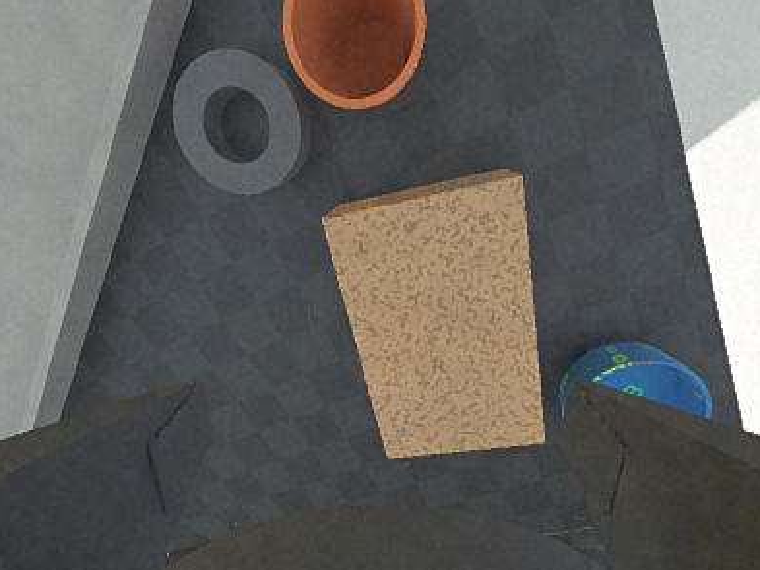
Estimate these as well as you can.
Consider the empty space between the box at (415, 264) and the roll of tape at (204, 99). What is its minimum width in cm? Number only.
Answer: 2.6
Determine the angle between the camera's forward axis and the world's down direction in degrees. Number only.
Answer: 20
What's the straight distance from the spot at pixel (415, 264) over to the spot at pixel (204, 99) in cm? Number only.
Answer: 12.0
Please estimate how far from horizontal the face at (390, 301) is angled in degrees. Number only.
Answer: 0
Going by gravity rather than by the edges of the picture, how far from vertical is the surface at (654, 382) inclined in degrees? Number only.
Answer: 90
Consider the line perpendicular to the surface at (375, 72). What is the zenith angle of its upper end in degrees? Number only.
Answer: 0
